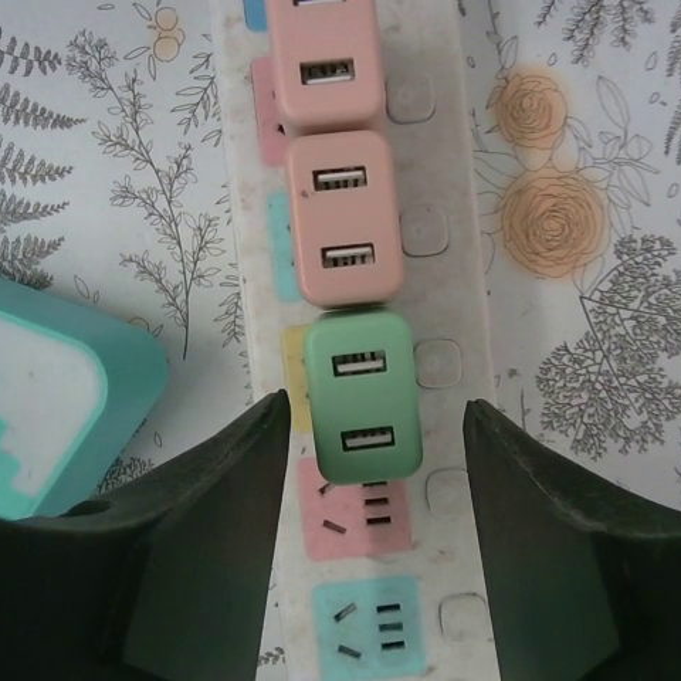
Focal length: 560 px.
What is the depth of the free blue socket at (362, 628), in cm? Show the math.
True size ≈ 3.4 cm
Edge pixels: (314, 634), (420, 623)
Apparent size = √((420 − 314)² + (634 − 623)²) = 107 px
Distance from the camera = focal length × true size ÷ apparent size = 560 × 3.4 ÷ 107 = 17.8 cm
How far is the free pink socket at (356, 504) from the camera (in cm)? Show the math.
True size ≈ 3.4 cm
Edge pixels: (301, 509), (406, 500)
Apparent size = √((406 − 301)² + (509 − 500)²) = 105 px
Distance from the camera = focal length × true size ÷ apparent size = 560 × 3.4 ÷ 105 = 18.1 cm
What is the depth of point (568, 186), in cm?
20.5
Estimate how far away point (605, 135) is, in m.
0.205
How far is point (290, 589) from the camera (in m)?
0.179
